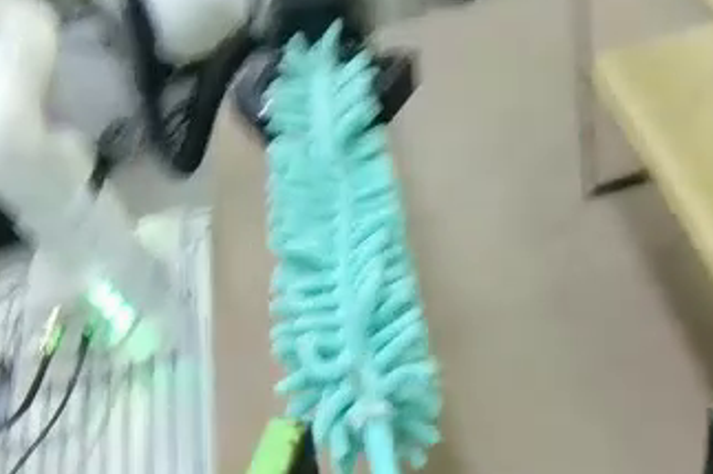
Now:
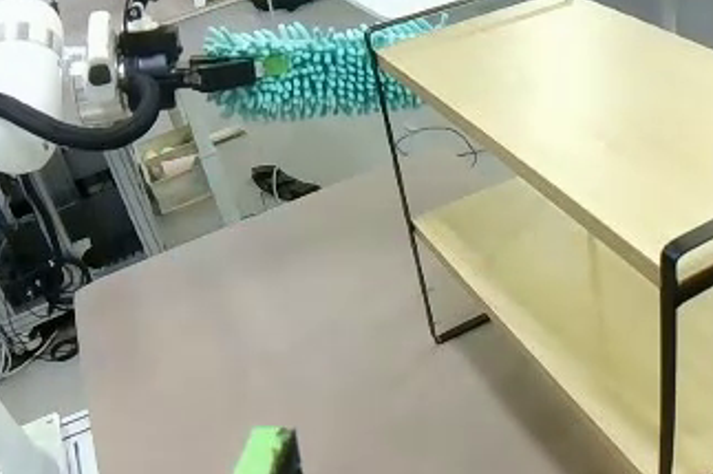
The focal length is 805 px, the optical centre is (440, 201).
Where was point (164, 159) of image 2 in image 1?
out of view
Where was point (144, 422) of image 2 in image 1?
[264, 238]
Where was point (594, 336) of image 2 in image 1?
out of view
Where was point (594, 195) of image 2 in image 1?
out of view
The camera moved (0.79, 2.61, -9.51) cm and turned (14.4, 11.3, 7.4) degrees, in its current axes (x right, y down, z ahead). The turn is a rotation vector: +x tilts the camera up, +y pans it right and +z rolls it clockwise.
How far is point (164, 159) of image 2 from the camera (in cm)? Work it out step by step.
Same point in image 1: out of view, so can't triangulate
Depth by eye ≈ 282.4 cm
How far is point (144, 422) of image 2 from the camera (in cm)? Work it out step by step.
Same point in image 1: (264, 238)
Lens distortion: too large to triangulate
Depth by eye ≈ 85.5 cm
